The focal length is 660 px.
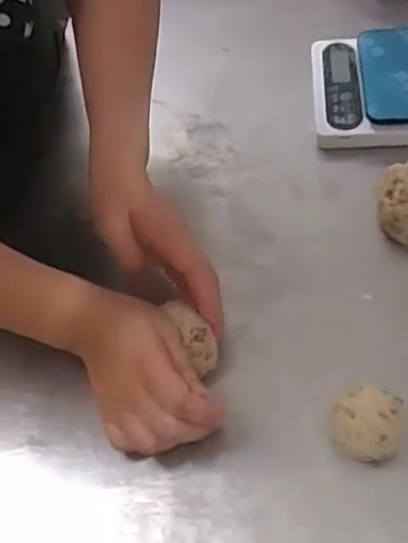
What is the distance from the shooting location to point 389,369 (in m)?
0.512

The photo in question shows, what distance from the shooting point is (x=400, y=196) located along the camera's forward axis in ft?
1.785

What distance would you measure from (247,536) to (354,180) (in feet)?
1.079

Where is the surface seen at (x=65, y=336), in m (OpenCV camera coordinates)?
(-0.104, 0.049, 0.515)

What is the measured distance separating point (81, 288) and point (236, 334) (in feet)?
0.442

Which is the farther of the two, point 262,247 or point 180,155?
point 180,155

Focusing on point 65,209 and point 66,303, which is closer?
point 66,303

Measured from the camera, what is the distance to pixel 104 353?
497 millimetres

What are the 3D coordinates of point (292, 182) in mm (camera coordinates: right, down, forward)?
(83, -83, 618)

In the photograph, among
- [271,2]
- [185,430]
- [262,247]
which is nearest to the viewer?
[185,430]

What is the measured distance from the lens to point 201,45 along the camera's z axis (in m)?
0.758

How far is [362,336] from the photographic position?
0.532m

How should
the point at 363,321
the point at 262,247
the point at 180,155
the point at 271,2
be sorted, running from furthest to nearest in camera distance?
1. the point at 271,2
2. the point at 180,155
3. the point at 262,247
4. the point at 363,321

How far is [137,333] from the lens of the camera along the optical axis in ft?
1.591

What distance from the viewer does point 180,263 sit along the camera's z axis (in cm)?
49.4

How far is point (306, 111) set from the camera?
2.104 feet

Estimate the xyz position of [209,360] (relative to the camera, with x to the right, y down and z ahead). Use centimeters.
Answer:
(0.5, 6.9, 51.4)

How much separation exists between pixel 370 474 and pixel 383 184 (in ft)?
0.820

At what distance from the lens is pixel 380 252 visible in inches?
22.45

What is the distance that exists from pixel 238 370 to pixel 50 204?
0.835ft

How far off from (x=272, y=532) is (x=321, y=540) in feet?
0.111

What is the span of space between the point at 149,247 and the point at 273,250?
136 mm

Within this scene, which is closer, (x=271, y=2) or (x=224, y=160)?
(x=224, y=160)
